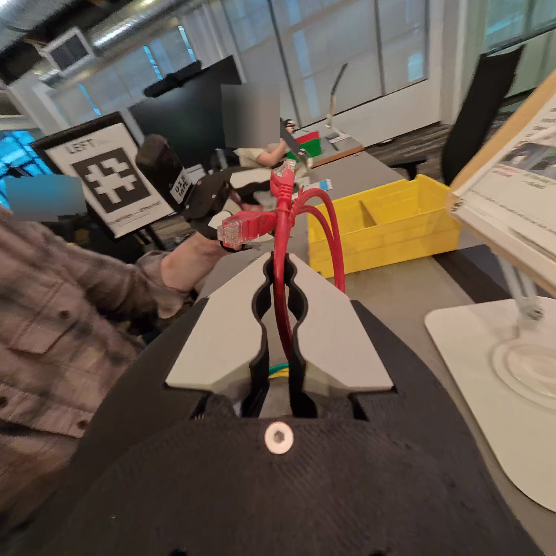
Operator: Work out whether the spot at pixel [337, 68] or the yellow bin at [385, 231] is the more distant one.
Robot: the spot at pixel [337, 68]
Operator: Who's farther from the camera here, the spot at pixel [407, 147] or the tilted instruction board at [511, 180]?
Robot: the spot at pixel [407, 147]
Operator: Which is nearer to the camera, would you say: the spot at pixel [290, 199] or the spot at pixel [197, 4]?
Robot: the spot at pixel [290, 199]
